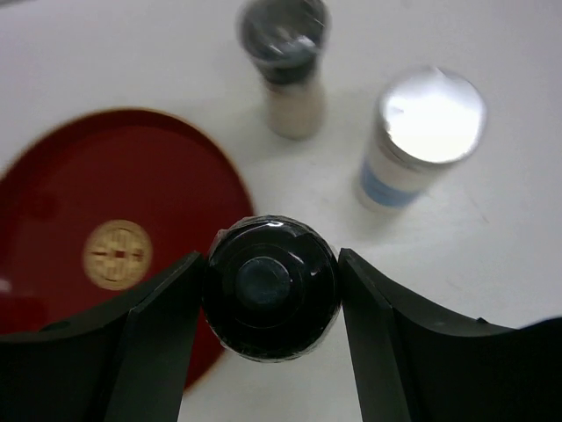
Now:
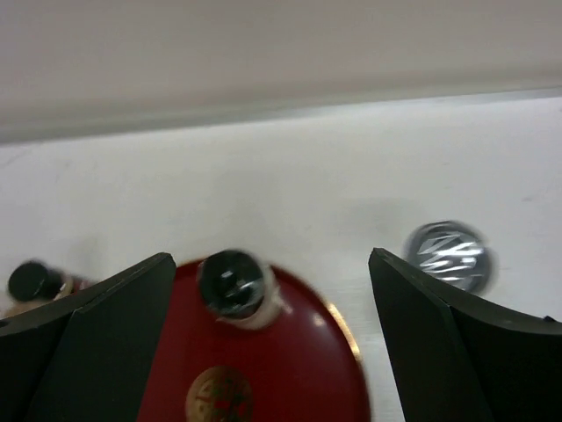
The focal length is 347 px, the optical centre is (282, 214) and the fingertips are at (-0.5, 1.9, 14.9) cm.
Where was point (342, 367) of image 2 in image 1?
[226, 183]
